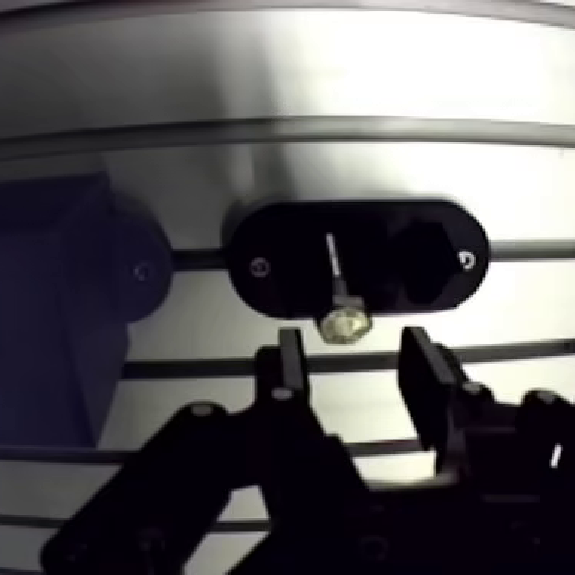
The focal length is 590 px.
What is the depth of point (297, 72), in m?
0.200
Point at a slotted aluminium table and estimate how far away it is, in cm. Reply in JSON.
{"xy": [217, 71], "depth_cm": 20.0}
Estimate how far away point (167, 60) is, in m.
0.198
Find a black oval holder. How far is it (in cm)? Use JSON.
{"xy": [422, 260], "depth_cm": 19.6}
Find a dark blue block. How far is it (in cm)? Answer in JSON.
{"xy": [17, 260], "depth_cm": 15.6}
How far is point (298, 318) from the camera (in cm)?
24.3
